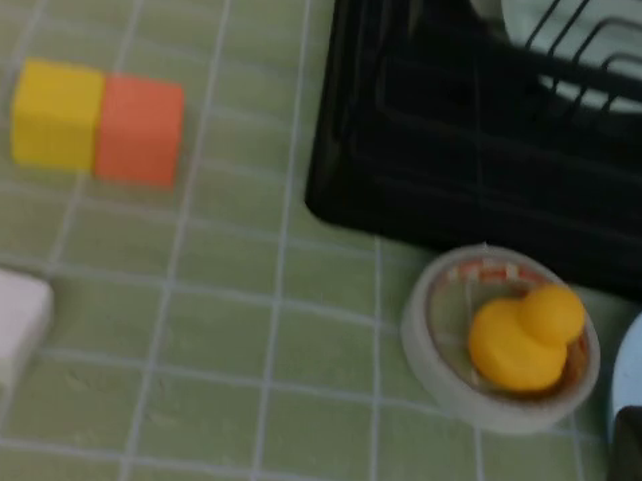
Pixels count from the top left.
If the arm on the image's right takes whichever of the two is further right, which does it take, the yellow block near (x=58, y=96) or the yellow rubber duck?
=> the yellow rubber duck
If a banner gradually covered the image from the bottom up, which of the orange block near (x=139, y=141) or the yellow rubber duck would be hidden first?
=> the yellow rubber duck
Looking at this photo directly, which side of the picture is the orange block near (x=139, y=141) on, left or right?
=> left
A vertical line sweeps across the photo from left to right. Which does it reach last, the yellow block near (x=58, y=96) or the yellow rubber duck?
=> the yellow rubber duck
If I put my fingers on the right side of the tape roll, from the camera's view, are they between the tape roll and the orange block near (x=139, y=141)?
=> no
